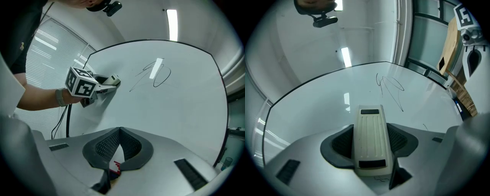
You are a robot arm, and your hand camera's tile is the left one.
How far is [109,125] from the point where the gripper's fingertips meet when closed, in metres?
0.180

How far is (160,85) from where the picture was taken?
21.5cm

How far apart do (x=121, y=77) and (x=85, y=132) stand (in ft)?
1.308

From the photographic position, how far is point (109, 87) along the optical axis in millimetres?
245

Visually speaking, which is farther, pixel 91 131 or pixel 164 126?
pixel 91 131

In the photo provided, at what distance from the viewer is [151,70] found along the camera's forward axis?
241 mm

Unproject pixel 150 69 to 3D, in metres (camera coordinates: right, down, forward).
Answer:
(0.134, -0.133, 0.245)

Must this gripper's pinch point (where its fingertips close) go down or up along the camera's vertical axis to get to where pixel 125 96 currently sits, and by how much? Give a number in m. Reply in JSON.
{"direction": "up", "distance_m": 0.054}

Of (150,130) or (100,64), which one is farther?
(100,64)

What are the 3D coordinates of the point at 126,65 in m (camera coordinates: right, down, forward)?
(0.026, -0.173, 0.296)

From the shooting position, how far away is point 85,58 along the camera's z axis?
1.058m

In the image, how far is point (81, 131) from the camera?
1.046 feet

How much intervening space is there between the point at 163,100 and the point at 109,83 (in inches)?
9.64

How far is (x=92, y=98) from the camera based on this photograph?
0.215m

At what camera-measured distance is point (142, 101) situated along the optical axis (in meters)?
0.227

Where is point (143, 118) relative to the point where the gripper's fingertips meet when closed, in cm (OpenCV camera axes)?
(9.1, 2.9, 10.5)

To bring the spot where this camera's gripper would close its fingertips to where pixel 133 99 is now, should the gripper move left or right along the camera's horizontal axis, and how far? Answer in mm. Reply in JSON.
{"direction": "right", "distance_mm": 56}

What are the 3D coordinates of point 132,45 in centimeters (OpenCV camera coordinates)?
(7.3, -35.7, 32.2)

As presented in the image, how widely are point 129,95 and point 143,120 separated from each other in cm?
12.2

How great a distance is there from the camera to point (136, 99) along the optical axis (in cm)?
23.8

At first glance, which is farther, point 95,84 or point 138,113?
point 138,113

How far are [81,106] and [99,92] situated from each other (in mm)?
258

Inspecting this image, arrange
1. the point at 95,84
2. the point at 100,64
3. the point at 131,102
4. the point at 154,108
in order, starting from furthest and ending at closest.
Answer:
the point at 100,64 → the point at 131,102 → the point at 154,108 → the point at 95,84

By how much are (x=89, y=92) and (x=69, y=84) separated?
0.222ft

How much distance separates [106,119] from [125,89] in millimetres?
172

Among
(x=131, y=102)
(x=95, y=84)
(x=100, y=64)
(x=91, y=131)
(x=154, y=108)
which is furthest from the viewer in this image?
(x=100, y=64)

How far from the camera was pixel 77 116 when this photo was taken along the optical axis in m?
0.365
